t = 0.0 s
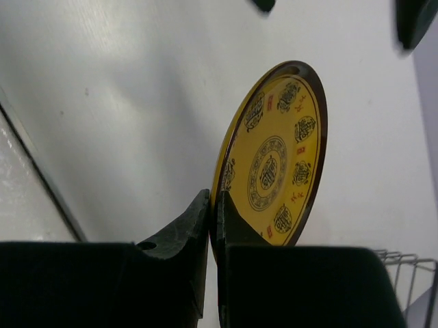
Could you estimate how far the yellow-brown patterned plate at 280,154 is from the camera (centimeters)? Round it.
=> 21
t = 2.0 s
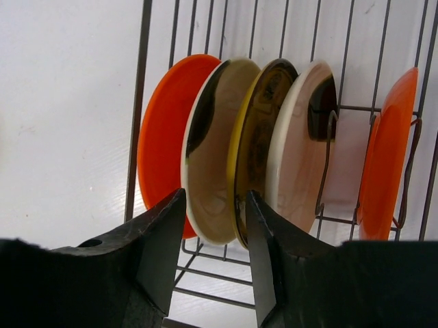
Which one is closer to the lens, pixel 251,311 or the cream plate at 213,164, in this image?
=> cream plate at 213,164
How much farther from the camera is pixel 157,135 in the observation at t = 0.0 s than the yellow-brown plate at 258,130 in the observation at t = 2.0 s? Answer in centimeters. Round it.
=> 21
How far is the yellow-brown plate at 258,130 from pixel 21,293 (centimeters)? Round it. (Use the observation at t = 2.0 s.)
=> 14
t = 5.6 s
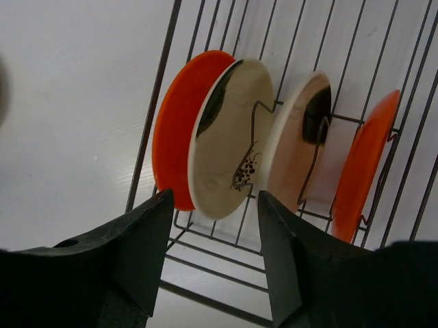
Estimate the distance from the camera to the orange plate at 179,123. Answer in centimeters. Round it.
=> 20
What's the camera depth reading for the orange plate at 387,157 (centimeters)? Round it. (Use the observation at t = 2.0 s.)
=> 15
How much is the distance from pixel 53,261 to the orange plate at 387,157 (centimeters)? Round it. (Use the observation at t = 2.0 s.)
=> 16
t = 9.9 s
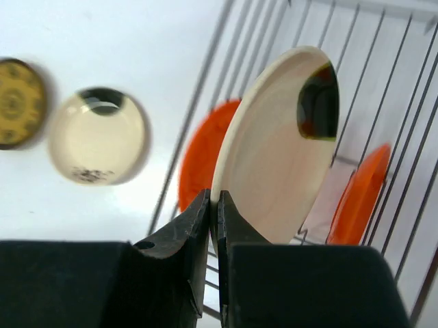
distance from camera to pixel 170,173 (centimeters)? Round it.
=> 40
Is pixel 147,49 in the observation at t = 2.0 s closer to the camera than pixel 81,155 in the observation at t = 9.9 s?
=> Yes.
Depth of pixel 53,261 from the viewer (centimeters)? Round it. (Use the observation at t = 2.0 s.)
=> 4
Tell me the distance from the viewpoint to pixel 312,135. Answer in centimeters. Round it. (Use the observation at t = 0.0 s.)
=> 22
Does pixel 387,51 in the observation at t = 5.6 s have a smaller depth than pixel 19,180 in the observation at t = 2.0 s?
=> Yes.
